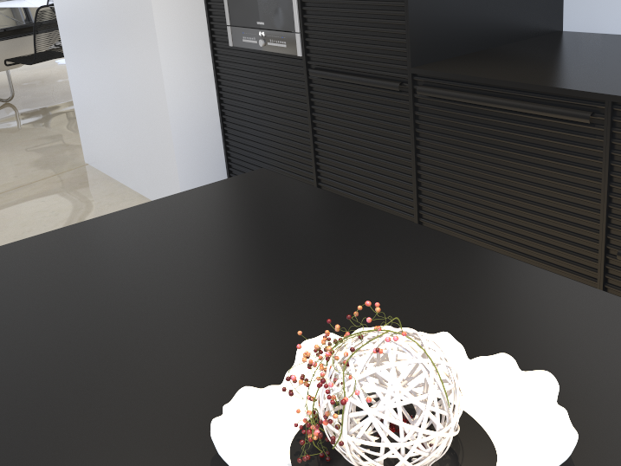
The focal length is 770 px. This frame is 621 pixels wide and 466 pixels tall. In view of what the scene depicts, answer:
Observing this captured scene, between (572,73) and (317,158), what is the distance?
4.00 feet

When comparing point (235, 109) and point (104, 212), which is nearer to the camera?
point (235, 109)

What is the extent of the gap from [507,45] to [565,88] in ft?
2.49

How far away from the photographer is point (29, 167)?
198 inches

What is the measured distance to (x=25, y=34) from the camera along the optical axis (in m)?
6.51

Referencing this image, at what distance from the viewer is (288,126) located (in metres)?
3.37

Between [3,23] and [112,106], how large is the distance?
304cm

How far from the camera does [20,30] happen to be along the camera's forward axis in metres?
6.46

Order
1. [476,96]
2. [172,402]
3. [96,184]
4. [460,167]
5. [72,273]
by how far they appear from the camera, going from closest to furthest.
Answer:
[172,402] < [72,273] < [476,96] < [460,167] < [96,184]

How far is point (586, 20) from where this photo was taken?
294cm

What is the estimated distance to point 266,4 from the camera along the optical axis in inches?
126

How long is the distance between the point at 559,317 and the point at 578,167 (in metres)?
1.30

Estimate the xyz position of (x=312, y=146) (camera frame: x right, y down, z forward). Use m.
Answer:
(0.01, -0.37, 3.25)

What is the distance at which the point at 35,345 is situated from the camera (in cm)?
105

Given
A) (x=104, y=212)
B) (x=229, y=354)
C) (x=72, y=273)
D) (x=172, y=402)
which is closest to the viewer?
(x=172, y=402)

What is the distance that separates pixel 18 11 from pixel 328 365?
26.3 ft

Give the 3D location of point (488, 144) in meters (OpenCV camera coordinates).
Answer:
(0.56, -0.28, 2.45)

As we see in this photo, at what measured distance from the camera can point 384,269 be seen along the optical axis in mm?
1175

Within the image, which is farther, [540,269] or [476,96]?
[476,96]

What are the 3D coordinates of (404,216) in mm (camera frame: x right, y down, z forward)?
(352, -61, 2908)

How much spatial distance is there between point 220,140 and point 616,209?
2.21 m

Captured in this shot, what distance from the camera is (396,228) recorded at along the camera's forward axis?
1321 millimetres

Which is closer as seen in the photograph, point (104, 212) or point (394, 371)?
point (394, 371)
